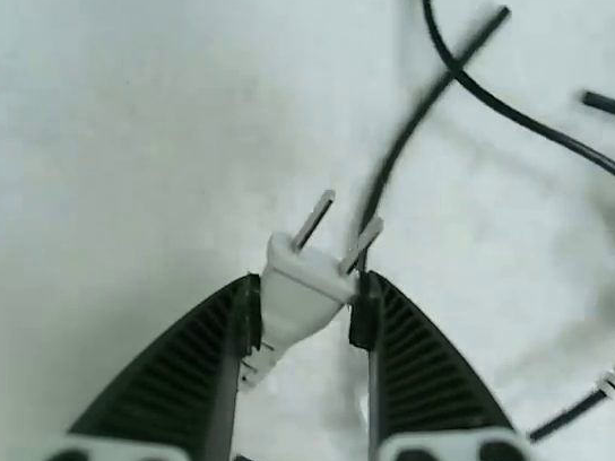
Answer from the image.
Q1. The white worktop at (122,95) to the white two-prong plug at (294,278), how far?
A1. 101 millimetres

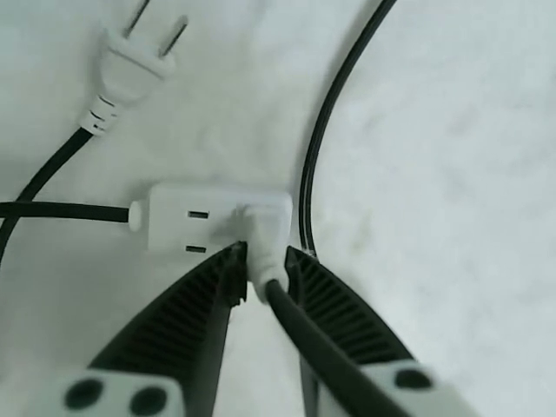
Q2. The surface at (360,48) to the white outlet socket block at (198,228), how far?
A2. 84 millimetres

